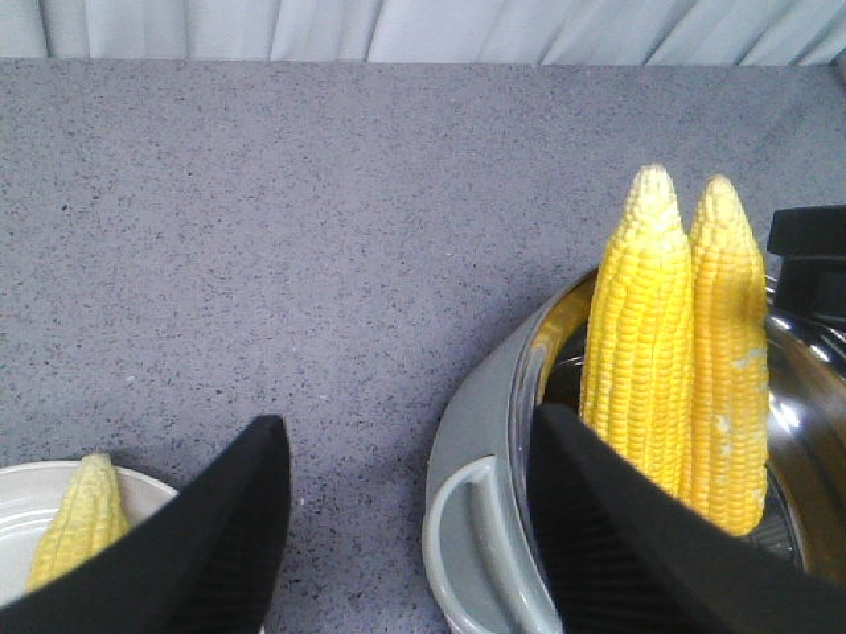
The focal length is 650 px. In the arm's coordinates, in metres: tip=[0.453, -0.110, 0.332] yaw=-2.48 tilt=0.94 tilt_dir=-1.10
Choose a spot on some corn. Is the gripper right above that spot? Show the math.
Corn: pixel (639, 353)
Where the gripper would land: (260, 602)
Error right in the picture ≈ 0.142 m
Error up in the picture ≈ 0.091 m
Picture right, in the arm's axes = (cos(yaw), sin(yaw)) = (cos(-2.48), sin(-2.48)) = (-0.789, -0.614)
Picture up, in the arm's axes = (-sin(yaw), cos(yaw)) = (0.614, -0.789)
Move = error right × picture right + error up × picture up = 0.142 × (-0.789, -0.614) + 0.091 × (0.614, -0.789) = (-0.056, -0.159) m
Target = tip + move = (0.453, -0.110) + (-0.056, -0.159) = (0.397, -0.269) m
Length of the move = √((-0.056)² + (-0.159)²) = 0.169 m
Lined up (within 0.02 m)? 0.169 ≥ 0.02, so no
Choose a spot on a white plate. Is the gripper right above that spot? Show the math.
White plate: pixel (33, 488)
Where the gripper would land: (260, 602)
Error right in the picture ≈ -0.113 m
Error up in the picture ≈ 0.045 m
Picture right, in the arm's axes = (cos(yaw), sin(yaw)) = (cos(-2.48), sin(-2.48)) = (-0.789, -0.614)
Picture up, in the arm's axes = (-sin(yaw), cos(yaw)) = (0.614, -0.789)
Move = error right × picture right + error up × picture up = -0.113 × (-0.789, -0.614) + 0.045 × (0.614, -0.789) = (0.117, 0.034) m
Target = tip + move = (0.453, -0.110) + (0.117, 0.034) = (0.570, -0.076) m
Length of the move = √(0.117² + 0.034²) = 0.122 m
Lined up (within 0.02 m)? 0.122 ≥ 0.02, so no
